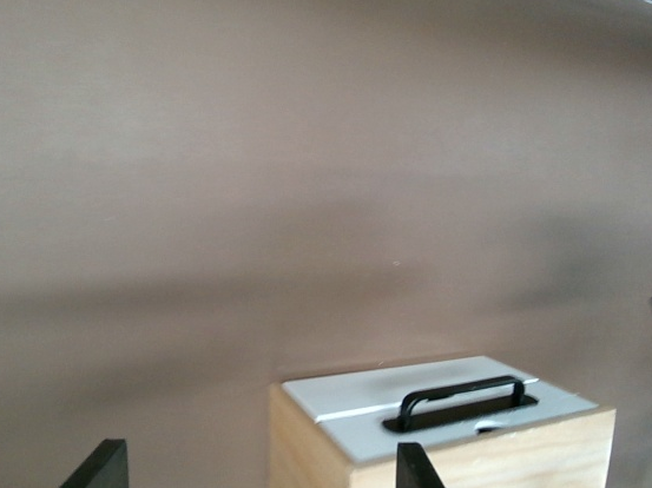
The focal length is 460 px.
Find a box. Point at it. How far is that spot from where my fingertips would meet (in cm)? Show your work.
Where the fingertips would meet: pixel (263, 451), depth ≈ 16.4 cm
Box: pixel (528, 453), depth ≈ 46.5 cm
Ahead = object depth − fingertip depth = 46.5 − 16.4 = 30.1 cm
Right of the fingertips ≈ 25.3 cm
Down from the fingertips ≈ 11.7 cm
Distance = √(ahead² + right² + down²) = √(30.1² + 25.3² + 11.7²) = 41.0 cm
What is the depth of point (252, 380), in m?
0.557
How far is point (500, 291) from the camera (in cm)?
69.7
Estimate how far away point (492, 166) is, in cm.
64.9
